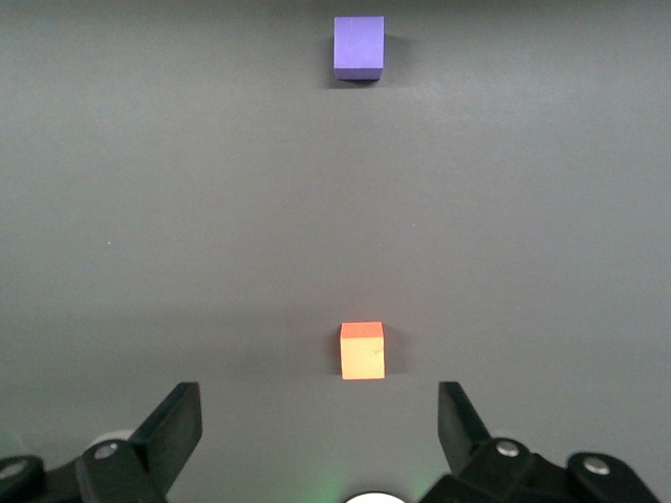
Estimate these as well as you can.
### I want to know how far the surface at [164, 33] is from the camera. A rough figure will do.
56 centimetres

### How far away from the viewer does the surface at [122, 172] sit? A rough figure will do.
60 centimetres

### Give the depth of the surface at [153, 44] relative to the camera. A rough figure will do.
56 centimetres

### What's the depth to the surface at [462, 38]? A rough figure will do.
54 centimetres

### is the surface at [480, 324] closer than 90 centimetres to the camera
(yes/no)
yes

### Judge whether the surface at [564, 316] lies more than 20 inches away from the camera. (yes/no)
yes

